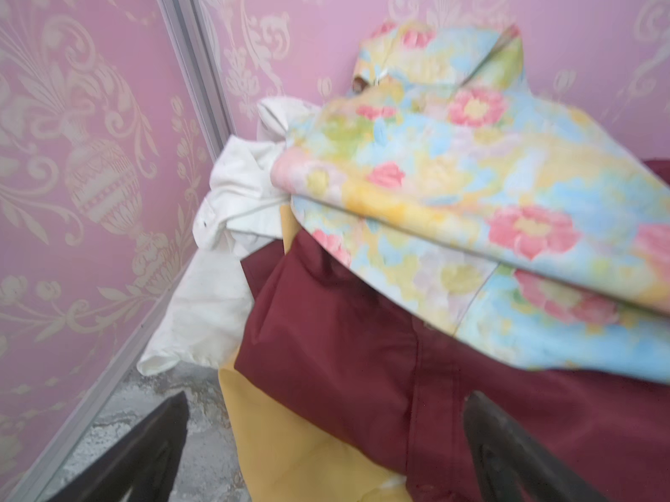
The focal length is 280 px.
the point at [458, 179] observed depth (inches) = 8.3
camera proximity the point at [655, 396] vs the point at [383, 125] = point at [655, 396]
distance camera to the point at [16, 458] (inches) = 9.7
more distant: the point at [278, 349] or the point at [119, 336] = point at [119, 336]
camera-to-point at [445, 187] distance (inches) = 8.1
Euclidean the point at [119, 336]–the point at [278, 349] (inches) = 10.6
